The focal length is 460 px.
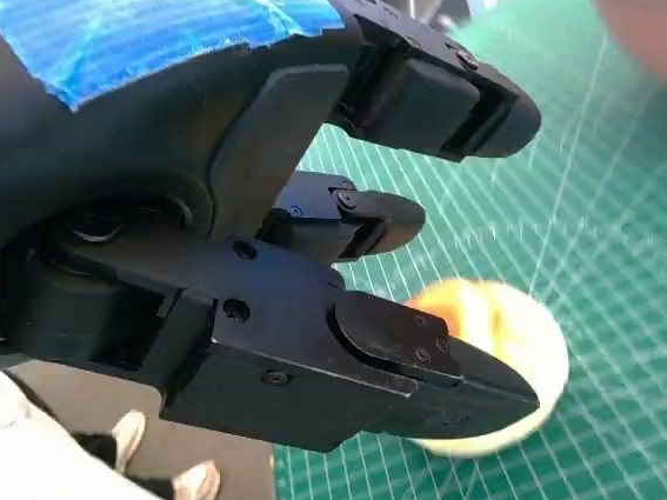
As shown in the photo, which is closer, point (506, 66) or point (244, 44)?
point (244, 44)

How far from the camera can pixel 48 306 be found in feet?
0.190

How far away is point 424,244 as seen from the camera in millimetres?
275

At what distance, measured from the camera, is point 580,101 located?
0.287 m

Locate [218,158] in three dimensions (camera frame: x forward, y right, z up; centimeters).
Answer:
(6.6, -1.6, 1.3)

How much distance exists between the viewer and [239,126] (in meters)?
0.065

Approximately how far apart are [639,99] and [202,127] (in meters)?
0.289

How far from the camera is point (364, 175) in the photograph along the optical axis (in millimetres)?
350

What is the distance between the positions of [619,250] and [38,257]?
0.229 m

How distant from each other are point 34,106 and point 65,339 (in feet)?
0.101

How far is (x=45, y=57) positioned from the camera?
1.98 inches

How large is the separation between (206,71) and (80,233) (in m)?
0.025

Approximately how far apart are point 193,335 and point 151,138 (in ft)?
0.089

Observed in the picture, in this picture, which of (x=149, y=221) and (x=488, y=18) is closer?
(x=149, y=221)

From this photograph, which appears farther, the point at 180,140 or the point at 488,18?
the point at 488,18

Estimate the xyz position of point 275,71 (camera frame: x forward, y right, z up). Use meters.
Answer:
(0.063, -0.008, 0.024)

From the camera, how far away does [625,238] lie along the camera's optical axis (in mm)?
213

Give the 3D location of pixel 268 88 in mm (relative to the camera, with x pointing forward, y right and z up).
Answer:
(64, -9, 22)

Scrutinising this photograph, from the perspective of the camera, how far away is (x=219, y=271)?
67 mm

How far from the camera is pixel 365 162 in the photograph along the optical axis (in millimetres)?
360

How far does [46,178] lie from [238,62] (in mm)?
26
